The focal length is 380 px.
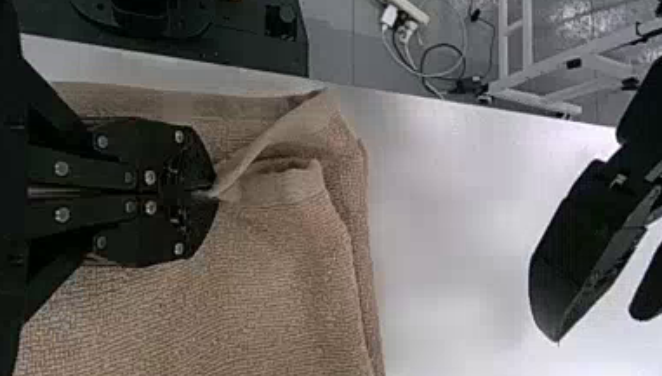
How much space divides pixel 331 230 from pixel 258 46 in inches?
23.09

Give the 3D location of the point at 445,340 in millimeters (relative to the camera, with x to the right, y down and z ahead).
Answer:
(88, 117, 285)

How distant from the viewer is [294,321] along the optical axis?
232 millimetres

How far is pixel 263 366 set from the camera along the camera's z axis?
8.79 inches

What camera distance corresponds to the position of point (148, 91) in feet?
0.69

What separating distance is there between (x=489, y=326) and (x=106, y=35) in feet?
2.35

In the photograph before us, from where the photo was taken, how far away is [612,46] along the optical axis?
0.93 m

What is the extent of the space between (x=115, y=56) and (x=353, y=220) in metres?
0.17

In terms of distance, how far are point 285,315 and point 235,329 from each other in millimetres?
30

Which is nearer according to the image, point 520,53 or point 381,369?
point 381,369

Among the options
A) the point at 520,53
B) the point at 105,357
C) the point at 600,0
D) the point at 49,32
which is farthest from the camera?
the point at 600,0

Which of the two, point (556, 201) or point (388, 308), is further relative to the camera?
point (556, 201)

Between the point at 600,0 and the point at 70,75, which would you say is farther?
the point at 600,0

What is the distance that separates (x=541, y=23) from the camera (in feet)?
4.93

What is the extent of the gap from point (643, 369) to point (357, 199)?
368mm

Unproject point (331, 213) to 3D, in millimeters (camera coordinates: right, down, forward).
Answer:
(0, 16, 238)

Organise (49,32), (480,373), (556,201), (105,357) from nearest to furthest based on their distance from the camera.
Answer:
1. (105,357)
2. (480,373)
3. (556,201)
4. (49,32)

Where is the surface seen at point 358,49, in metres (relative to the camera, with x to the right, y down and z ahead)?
(0.089, -0.436, 1.190)

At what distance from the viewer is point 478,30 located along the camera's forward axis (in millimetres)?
1384

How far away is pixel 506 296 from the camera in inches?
12.25

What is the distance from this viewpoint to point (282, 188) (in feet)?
0.75

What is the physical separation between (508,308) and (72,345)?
303 millimetres

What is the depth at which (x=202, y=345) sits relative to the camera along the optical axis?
0.696 feet
